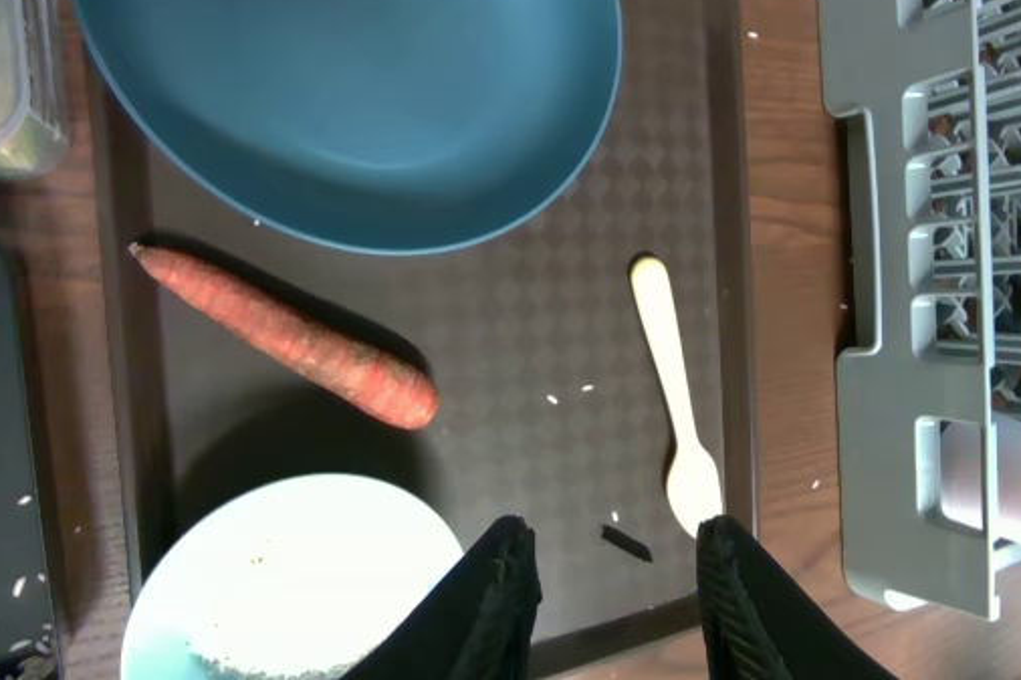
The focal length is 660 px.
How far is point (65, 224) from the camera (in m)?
0.245
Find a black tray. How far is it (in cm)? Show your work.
Position in the image: (509, 309)
Opposite edges: (111, 339), (749, 304)
Size in the image = sqrt((749 - 111)^2 + (339 - 304)^2) = 639 px
Real size: about 30.3 cm
Distance from the camera = focal length * real size / size in the image = 660 * 30.3 / 639 = 31.3 cm
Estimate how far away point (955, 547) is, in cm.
36.4
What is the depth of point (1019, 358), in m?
0.381
